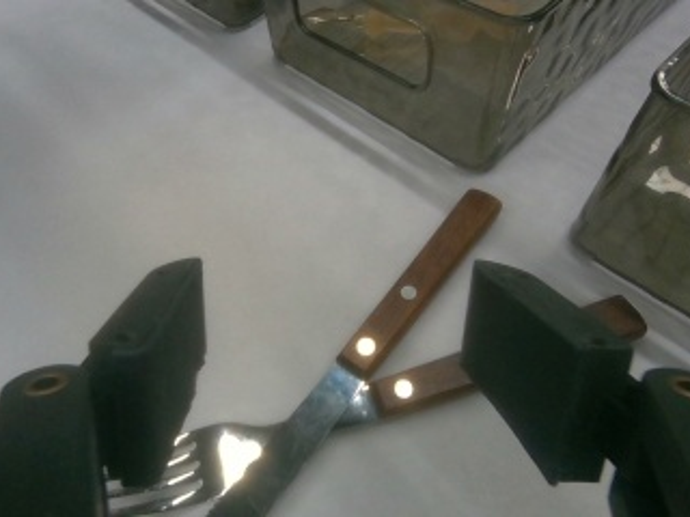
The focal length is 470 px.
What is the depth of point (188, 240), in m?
0.22
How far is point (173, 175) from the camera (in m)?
0.24
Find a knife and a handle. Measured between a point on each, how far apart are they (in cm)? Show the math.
Knife: pixel (298, 436), depth ≈ 15.9 cm
Handle: pixel (371, 345), depth ≈ 16.9 cm
Offset across the image ≈ 3.9 cm
Depth offset = 16.9 - 15.9 = 1.0 cm
Total distance = √(offset across the image² + depth offset²) = √(3.9² + 1.0²) = 4.0 cm
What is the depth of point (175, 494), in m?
0.16
